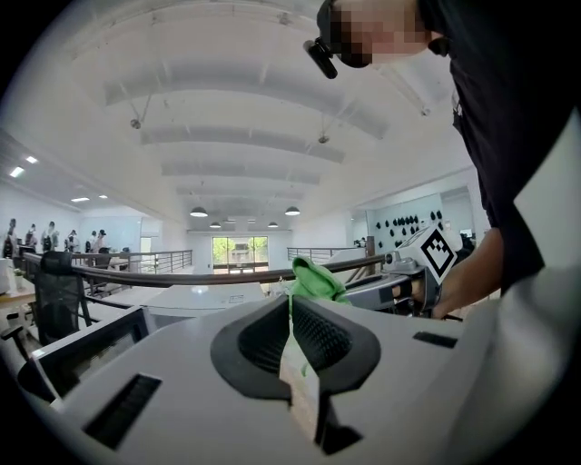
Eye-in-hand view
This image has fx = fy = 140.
Q: Has the spot at 212,147 got more than 500 centimeters of space between it and the camera? Format: JSON
A: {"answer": false}
Q: I'm trying to figure out how much farther back the spot at 253,253 is than the spot at 310,150. Any idea in centimetres? Format: JSON
A: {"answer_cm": 292}
Q: Depth of the spot at 277,152 from the viewer in centimetres? Format: JSON
A: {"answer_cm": 325}
